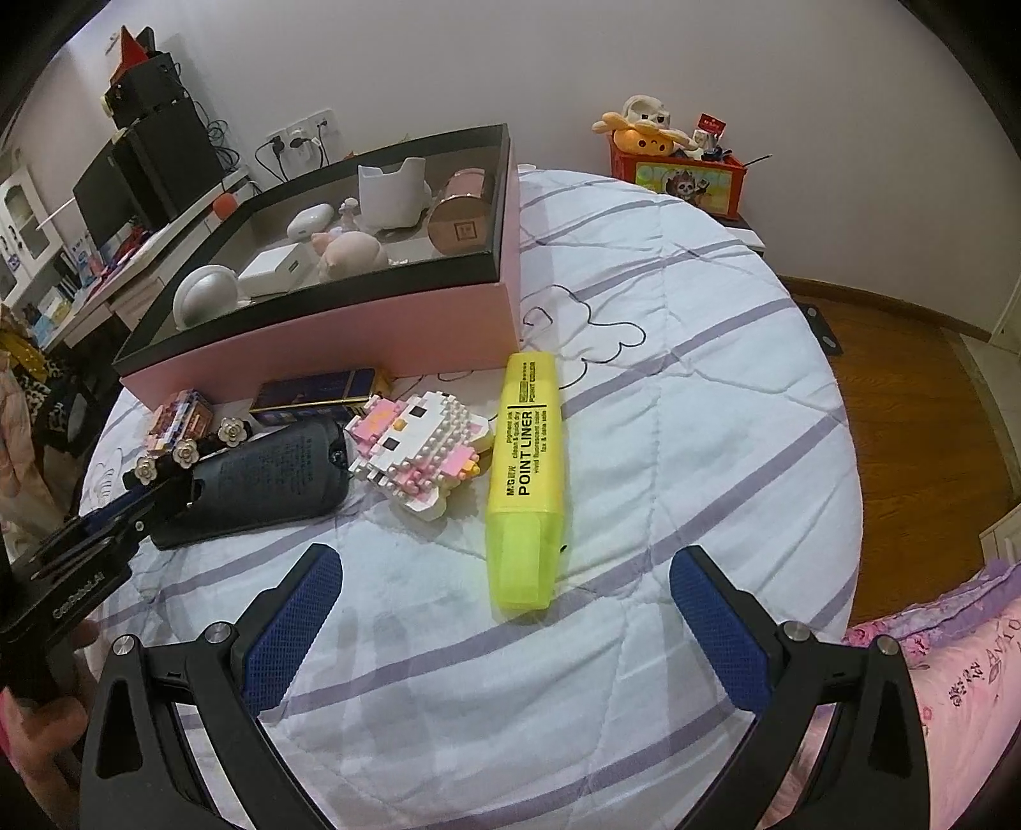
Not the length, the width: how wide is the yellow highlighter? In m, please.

0.026 metres.

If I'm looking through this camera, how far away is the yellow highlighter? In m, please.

0.133 metres.

